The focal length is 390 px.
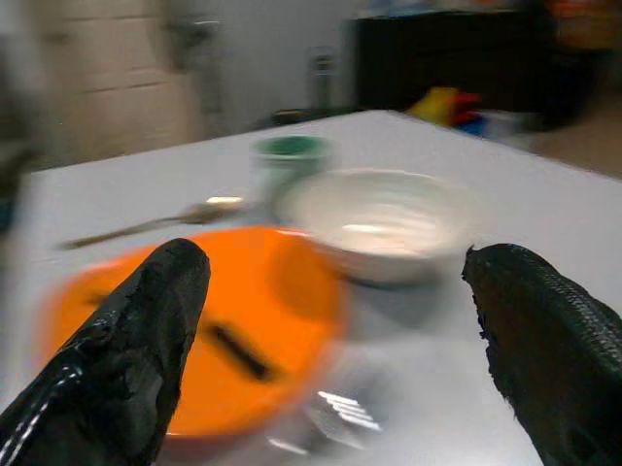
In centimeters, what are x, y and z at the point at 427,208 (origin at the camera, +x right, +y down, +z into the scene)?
(11.2, -2.0, 38.1)

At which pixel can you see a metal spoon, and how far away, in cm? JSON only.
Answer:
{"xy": [146, 225], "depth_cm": 44.6}

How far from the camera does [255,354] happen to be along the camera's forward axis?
10.41 inches

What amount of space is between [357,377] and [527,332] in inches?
7.84

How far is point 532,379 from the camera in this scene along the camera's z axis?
7.5 cm

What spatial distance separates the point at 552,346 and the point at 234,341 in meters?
0.236

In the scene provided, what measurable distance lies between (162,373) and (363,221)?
0.338m

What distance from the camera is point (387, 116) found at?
863mm

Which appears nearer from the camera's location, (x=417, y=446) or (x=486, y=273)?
(x=486, y=273)

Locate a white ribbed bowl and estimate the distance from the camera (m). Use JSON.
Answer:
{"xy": [377, 222], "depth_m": 0.397}

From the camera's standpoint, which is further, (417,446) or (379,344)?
(379,344)

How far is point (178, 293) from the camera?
8.0 cm

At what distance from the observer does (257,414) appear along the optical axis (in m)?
0.226

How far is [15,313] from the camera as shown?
1.063 ft

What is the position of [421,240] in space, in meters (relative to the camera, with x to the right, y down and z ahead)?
(0.103, 0.011, 0.368)

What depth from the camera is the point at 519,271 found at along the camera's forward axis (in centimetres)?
8.1

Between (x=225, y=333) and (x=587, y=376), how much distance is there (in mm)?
251

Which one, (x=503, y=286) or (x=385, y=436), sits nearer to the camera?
(x=503, y=286)

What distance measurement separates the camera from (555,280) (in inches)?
2.95
